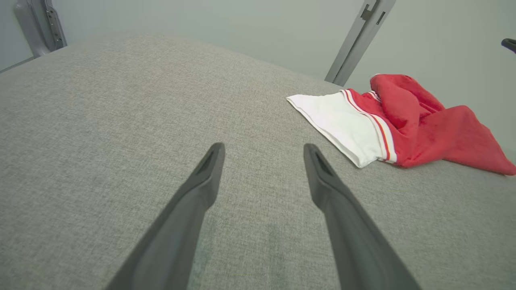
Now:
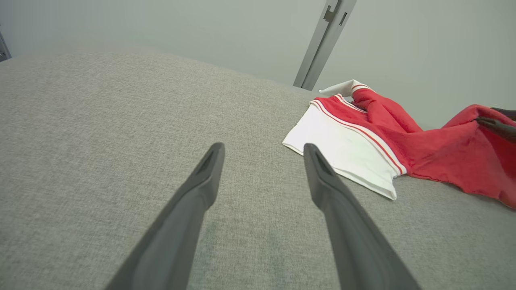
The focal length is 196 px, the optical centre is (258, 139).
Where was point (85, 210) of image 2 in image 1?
[163, 167]
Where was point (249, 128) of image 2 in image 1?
[291, 115]
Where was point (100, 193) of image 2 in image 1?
[174, 154]
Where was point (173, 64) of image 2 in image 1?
[219, 54]
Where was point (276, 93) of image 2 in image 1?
[313, 86]
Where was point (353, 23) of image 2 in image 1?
[390, 22]
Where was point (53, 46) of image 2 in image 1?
[116, 32]
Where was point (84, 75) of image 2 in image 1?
[147, 59]
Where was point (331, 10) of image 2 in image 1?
[369, 9]
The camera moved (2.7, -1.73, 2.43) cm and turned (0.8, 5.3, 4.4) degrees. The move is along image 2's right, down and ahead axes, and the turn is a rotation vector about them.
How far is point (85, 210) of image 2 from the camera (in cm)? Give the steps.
Same point in image 1: (163, 167)
Lens distortion: too large to triangulate
Depth by eye: about 12.8 cm
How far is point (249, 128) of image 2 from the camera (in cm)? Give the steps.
Same point in image 1: (291, 115)
Lens distortion: small
Corrected for the turn = (291, 115) rotated by (-0.8, -5.3, -4.4) degrees = (271, 116)
Shift in x = 271 - 249 = 22 px
Pixels from centre = 271 - 258 = 13 px
Depth = (focal length * move right - pixels from centre * move ahead) / shift = (196 * 2.7 - 13 * 2.43) / 22 = (529.2 - 31.59) / 22 = 497.61 / 22 = 22.6 cm
